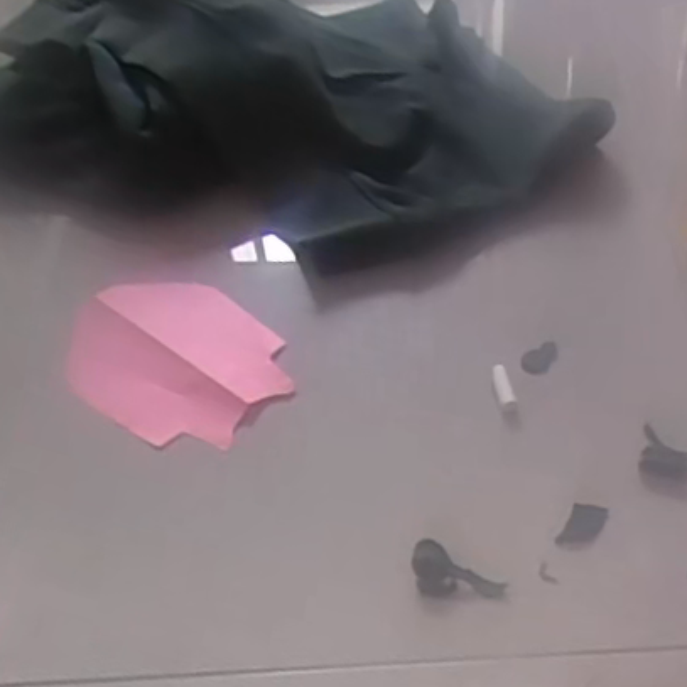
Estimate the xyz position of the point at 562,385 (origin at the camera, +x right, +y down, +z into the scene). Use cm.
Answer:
(12.5, 2.4, 54.2)

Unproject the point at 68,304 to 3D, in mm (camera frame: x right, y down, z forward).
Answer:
(-177, -25, 641)

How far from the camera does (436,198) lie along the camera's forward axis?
647 millimetres

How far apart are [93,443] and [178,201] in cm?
17.7

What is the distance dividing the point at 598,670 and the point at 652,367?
19.3 cm

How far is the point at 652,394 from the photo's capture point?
0.532 meters

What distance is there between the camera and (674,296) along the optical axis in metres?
0.584

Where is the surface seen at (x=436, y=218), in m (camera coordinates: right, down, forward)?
(0.061, -0.081, 0.631)

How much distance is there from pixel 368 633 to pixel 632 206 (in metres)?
0.355

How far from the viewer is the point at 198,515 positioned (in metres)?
0.508

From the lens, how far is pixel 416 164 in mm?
665

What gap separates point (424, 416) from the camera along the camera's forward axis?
535 mm

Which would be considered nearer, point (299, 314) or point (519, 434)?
point (519, 434)

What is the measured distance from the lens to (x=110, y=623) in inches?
18.60

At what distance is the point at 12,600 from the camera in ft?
1.586

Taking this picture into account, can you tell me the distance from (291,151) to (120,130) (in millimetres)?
113

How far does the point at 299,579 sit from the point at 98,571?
10.4 cm

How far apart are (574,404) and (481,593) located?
13.0 cm

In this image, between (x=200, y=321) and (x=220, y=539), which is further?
(x=200, y=321)

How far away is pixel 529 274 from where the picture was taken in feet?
1.952

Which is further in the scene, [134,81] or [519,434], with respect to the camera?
[134,81]

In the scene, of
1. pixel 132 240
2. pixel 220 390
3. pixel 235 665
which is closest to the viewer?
pixel 235 665

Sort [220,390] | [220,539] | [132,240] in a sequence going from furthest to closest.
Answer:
[132,240], [220,390], [220,539]
